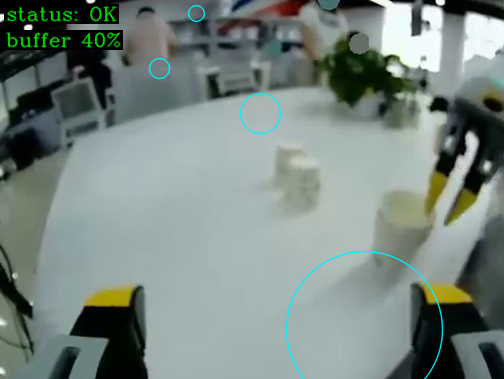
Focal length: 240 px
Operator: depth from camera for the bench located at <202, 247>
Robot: About 13.9 inches.
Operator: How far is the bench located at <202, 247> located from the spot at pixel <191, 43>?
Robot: About 198.1 inches.
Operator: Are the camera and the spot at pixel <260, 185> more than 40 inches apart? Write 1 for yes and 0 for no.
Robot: 0
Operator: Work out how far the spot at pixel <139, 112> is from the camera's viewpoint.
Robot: About 40.3 inches.
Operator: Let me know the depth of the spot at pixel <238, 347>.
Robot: About 8.7 inches.
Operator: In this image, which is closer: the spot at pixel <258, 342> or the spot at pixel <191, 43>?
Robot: The spot at pixel <258, 342>.
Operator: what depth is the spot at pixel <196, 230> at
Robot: About 15.0 inches.
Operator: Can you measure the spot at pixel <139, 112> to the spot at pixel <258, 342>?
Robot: About 43.4 inches.
